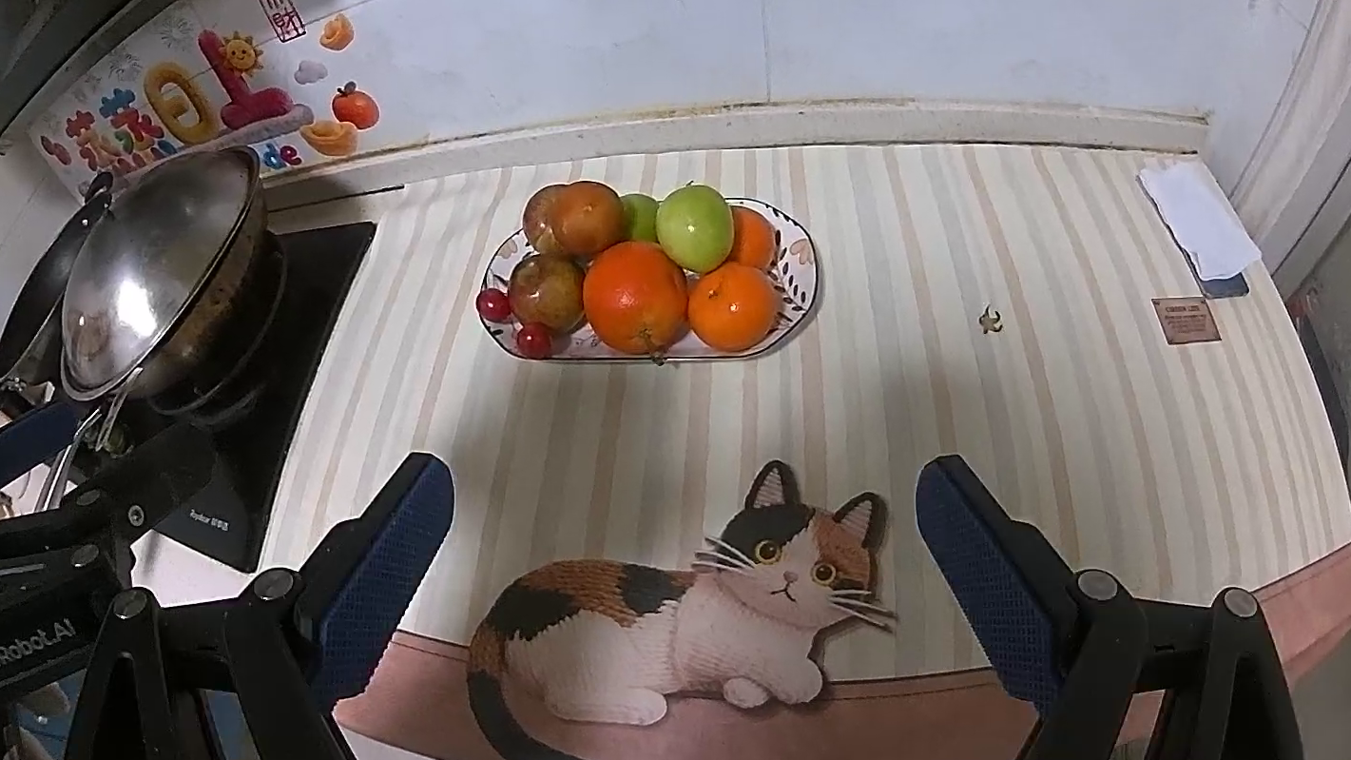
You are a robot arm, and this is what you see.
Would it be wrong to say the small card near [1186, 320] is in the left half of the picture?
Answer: yes
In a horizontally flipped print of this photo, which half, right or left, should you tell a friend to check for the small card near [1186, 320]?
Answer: left
